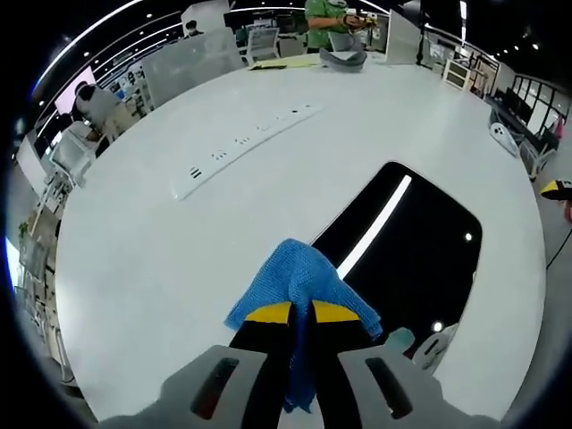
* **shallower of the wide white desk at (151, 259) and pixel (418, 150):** the wide white desk at (151, 259)
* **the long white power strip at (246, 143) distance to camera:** 25.9 cm
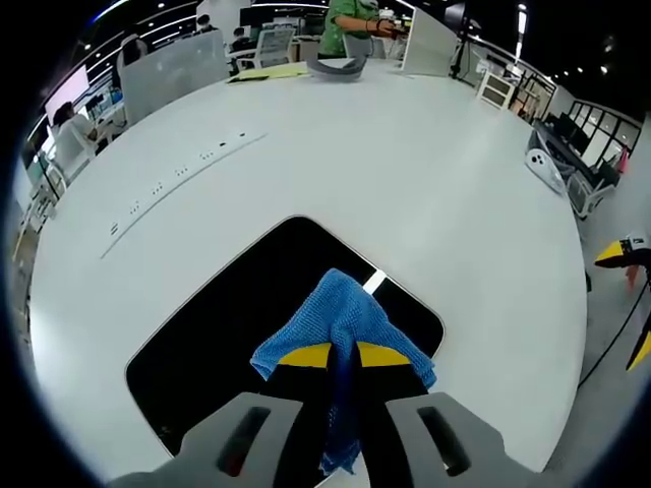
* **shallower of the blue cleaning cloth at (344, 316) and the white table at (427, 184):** the blue cleaning cloth
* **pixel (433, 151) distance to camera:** 28.1 cm
